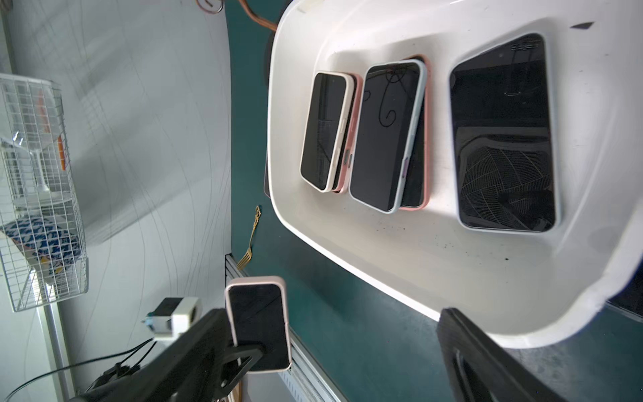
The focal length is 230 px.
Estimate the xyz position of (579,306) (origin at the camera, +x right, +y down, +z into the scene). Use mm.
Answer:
(137, 56, 122)

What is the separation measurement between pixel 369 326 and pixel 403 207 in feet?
0.604

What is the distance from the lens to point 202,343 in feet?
0.266

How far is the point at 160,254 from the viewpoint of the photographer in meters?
0.649

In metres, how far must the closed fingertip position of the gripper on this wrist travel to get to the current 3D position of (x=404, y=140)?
0.185

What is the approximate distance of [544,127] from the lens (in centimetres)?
17.1

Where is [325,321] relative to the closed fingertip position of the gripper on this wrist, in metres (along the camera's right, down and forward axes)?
(-0.004, 0.158, 0.307)

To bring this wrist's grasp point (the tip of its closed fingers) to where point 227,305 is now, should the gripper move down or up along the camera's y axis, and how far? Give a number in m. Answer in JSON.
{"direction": "down", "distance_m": 0.084}

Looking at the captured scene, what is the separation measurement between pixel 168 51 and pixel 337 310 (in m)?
0.677

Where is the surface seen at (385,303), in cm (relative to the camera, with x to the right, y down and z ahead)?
(8.0, 13.6, 30.6)

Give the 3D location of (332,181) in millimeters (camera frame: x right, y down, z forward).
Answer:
(8, -19, 315)

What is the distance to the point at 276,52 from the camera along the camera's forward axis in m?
0.304

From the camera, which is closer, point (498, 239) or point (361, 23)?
point (498, 239)

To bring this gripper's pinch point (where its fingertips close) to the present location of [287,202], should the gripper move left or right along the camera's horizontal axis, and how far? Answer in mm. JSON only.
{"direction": "left", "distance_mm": 62}

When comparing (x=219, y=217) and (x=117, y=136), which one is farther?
(x=219, y=217)

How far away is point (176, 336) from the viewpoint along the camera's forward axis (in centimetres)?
27.4

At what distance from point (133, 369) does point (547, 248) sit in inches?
18.09

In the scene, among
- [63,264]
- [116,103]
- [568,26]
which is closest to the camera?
[568,26]

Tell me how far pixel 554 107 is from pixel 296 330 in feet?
1.655

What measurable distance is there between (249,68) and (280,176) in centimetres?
34.2

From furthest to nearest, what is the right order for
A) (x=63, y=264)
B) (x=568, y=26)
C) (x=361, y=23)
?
(x=63, y=264)
(x=361, y=23)
(x=568, y=26)

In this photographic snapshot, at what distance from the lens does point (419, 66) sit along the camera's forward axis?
21.4 cm

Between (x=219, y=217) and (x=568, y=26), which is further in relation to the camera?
(x=219, y=217)

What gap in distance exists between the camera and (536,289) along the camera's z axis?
163 millimetres

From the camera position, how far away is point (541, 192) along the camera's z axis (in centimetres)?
17.6

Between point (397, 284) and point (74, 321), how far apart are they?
0.809 meters

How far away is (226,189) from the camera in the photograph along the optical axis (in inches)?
28.45
